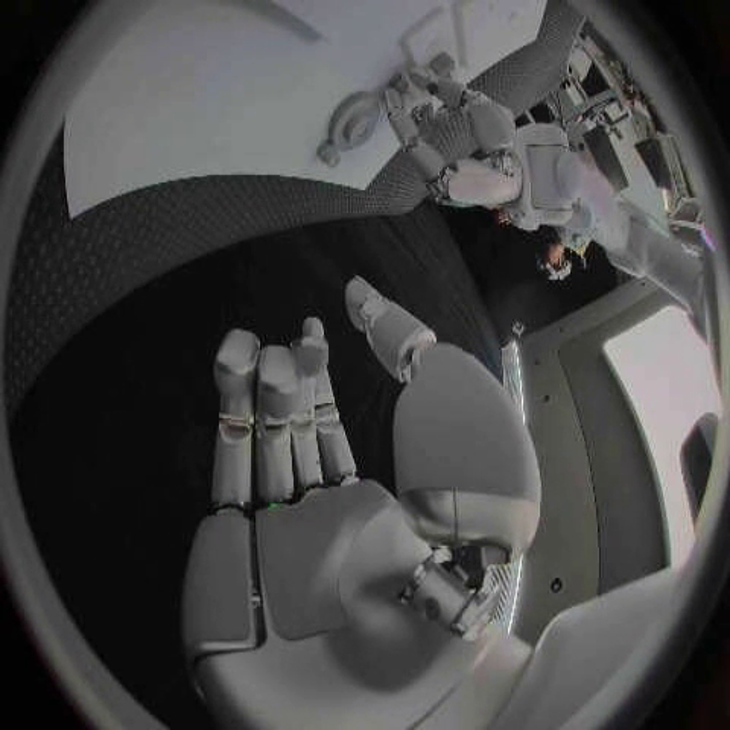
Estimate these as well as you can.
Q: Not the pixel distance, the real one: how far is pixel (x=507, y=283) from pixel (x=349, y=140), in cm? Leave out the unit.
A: 286.6
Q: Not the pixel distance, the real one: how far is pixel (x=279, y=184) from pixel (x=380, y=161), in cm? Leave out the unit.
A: 18.0
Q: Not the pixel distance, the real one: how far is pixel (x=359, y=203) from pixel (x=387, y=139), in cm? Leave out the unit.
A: 15.1
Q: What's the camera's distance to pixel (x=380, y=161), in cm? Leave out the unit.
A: 26.9
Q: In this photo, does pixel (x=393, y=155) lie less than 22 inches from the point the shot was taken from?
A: Yes.
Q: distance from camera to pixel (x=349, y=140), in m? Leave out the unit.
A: 0.160
